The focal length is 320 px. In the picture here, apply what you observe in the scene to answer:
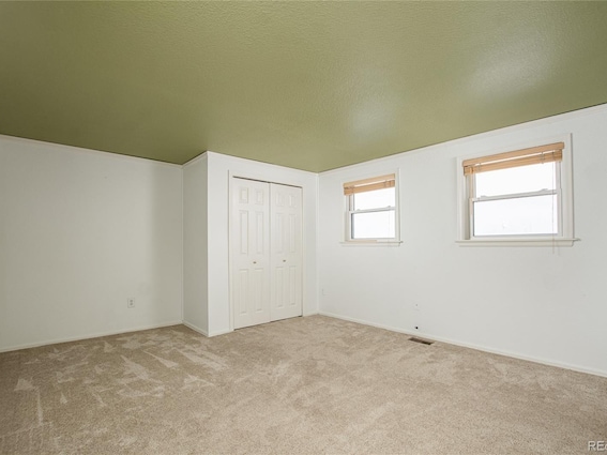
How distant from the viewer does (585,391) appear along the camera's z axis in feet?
7.77

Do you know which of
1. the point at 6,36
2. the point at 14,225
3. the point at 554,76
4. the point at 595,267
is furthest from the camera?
the point at 14,225

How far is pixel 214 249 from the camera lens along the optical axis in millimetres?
4167

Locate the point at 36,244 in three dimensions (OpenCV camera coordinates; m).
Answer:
(-3.11, 0.20, 3.82)

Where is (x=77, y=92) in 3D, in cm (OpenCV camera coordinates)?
(-178, -107, 257)

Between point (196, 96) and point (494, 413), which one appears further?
point (196, 96)

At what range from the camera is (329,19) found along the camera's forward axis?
171cm

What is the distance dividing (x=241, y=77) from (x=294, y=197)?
2875mm

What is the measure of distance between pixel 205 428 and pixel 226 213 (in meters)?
2.73

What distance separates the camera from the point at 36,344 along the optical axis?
375cm

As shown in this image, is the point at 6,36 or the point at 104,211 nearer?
the point at 6,36

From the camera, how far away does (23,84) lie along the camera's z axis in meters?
2.44

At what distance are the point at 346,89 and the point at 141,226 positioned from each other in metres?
3.47

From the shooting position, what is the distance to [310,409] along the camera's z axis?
2.23m

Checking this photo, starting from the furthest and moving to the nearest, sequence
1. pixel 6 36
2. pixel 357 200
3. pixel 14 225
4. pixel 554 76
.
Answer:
pixel 357 200
pixel 14 225
pixel 554 76
pixel 6 36

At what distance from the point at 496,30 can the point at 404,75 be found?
620mm

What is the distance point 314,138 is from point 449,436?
2987 millimetres

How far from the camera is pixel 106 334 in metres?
4.16

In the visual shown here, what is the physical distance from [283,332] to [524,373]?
2647 millimetres

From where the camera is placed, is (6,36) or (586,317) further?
(586,317)

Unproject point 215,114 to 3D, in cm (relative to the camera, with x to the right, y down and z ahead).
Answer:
(-81, -105, 295)

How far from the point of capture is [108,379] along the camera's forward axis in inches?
110

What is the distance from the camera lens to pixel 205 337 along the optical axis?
3998 millimetres
